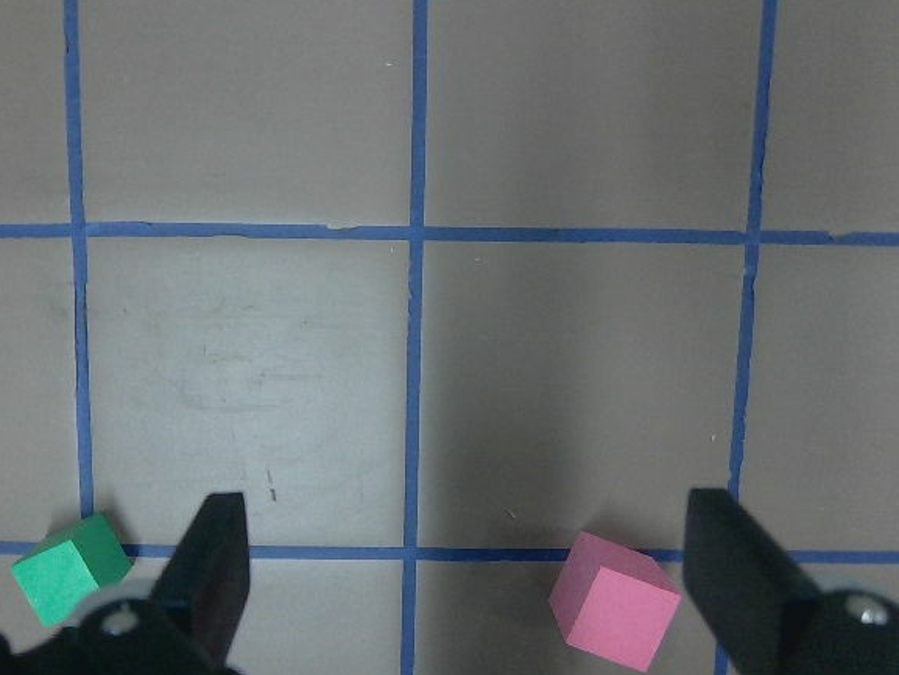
### To have a horizontal scan of the image reach the green cube at [70, 569] before the pink cube at [614, 599], should it begin at the left or right edge?
Left.

### Spin the picture half a turn in its own plane. Which side of the green cube at [70, 569] is the pink cube at [614, 599] on then, left or right?
Left.

